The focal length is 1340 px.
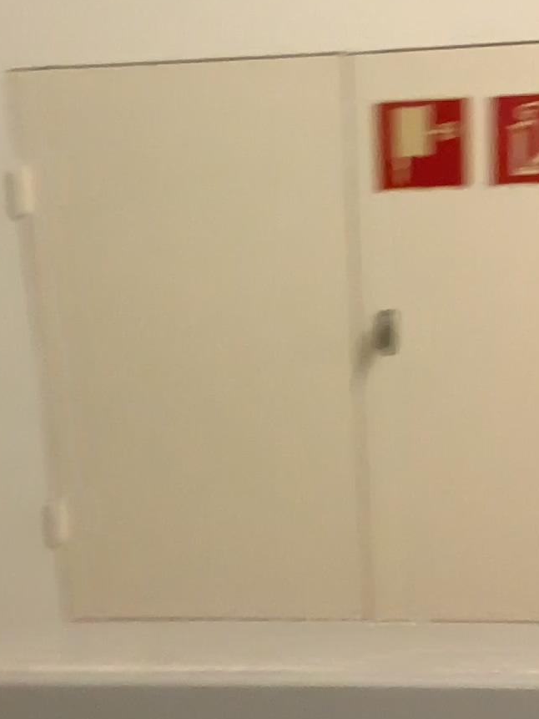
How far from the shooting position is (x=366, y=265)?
214cm

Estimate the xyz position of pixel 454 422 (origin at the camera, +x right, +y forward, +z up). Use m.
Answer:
(0.30, 2.23, -0.10)

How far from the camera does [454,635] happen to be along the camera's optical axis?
236 cm

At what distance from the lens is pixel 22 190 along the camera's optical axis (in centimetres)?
213

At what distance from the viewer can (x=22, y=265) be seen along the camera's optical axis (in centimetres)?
217

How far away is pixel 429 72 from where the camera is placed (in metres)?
2.04

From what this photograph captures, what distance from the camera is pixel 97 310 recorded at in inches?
86.3

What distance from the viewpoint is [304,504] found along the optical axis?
2.29 meters

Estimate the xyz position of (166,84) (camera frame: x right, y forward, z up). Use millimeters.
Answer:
(-161, 2066, 429)

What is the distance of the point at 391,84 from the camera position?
205 centimetres

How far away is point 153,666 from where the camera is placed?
240 cm

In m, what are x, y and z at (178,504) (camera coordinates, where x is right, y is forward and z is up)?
(-0.16, 2.30, -0.25)
